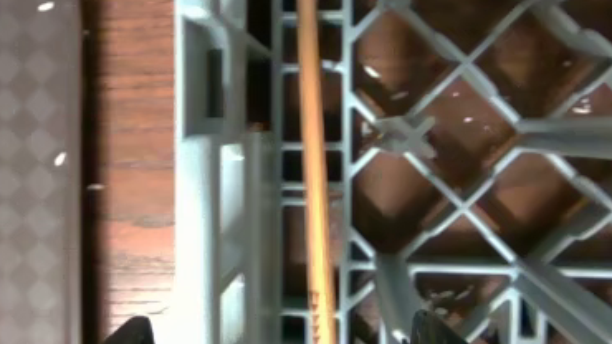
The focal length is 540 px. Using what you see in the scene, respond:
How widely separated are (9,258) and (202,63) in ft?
0.54

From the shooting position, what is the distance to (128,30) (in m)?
0.23

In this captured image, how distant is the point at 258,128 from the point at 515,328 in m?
0.13

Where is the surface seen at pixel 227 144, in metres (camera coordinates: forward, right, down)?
(0.154, -0.023, -0.008)

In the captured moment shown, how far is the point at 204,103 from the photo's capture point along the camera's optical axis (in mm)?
144

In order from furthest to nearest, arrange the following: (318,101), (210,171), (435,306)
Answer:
1. (435,306)
2. (318,101)
3. (210,171)

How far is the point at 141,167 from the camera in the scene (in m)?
0.23

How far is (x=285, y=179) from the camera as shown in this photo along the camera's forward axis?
0.728ft

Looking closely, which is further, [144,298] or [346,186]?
[144,298]

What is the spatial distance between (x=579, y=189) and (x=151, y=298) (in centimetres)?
18.5

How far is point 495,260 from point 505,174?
0.03 metres

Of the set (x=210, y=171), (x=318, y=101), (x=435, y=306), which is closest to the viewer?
(x=210, y=171)

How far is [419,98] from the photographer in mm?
221

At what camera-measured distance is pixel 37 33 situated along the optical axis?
23.2 cm

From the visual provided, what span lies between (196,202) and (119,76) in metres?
0.12

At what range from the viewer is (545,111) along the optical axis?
0.712 ft

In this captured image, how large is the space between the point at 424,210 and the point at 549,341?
0.226 ft

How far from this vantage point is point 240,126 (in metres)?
0.17

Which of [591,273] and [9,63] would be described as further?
[9,63]

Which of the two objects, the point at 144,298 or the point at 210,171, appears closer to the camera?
the point at 210,171

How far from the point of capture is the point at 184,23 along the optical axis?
13.1 cm

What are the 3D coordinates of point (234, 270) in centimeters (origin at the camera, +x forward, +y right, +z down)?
(16.3, -2.2, 3.0)

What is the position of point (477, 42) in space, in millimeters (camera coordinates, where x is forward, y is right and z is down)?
(218, 68, -52)
